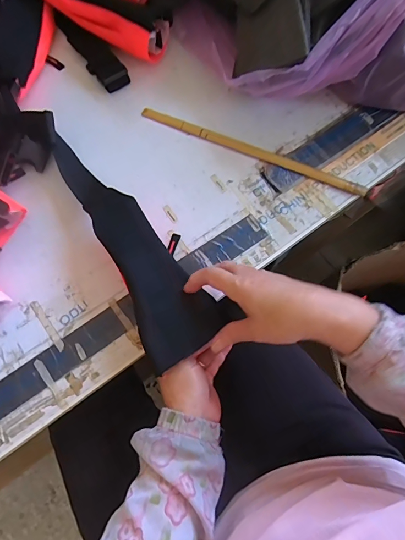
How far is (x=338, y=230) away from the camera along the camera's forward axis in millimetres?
1136

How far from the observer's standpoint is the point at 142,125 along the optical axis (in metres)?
0.523

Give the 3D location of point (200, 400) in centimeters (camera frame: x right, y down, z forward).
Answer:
(-0.2, 13.5, 37.3)

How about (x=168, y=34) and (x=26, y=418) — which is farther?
(x=168, y=34)

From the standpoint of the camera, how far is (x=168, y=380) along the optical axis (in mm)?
376

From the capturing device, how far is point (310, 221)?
1.611ft

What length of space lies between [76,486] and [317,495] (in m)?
0.298

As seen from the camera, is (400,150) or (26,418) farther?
(400,150)

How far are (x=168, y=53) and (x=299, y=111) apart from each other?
0.735ft

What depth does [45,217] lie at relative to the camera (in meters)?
0.483

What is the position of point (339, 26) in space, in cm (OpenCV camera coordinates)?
(16.5, -29.3, 43.3)

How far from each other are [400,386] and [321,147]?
354 millimetres

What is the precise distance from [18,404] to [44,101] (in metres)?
0.416

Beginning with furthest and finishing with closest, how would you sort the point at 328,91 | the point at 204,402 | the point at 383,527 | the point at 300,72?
the point at 328,91, the point at 300,72, the point at 204,402, the point at 383,527

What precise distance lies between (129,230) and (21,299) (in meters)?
0.166

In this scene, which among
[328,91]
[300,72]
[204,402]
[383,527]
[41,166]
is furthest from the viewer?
[328,91]

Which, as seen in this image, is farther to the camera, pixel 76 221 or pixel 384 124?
pixel 384 124

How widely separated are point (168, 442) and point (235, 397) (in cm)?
16.9

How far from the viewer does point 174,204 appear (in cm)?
49.6

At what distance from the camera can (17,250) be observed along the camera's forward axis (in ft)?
1.545

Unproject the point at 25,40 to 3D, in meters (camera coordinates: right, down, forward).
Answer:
(-0.259, -0.336, 0.528)

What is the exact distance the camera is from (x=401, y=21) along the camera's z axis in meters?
0.419

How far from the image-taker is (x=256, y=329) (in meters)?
0.345
